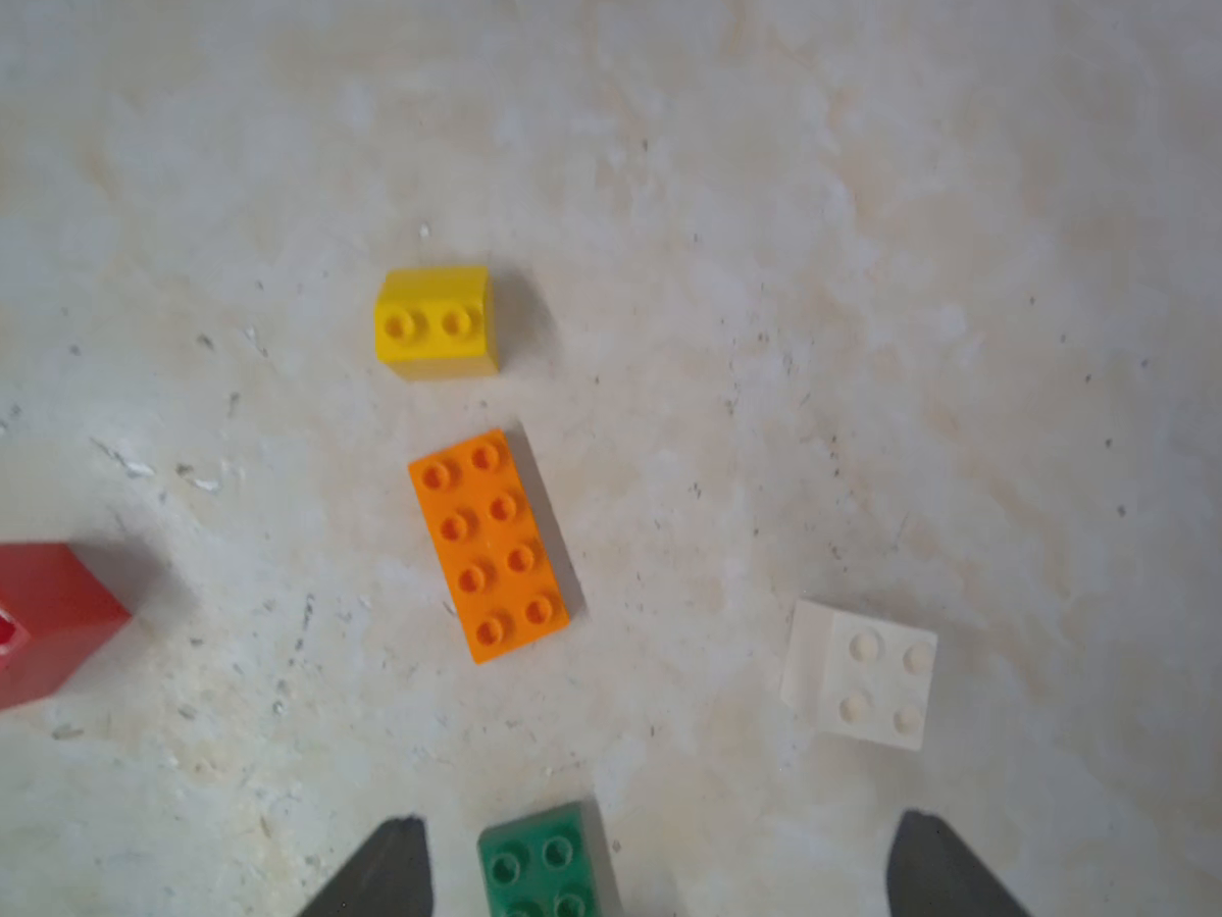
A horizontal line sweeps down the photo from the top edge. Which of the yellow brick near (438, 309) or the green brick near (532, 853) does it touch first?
the yellow brick

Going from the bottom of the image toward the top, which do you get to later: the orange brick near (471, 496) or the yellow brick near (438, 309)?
the yellow brick

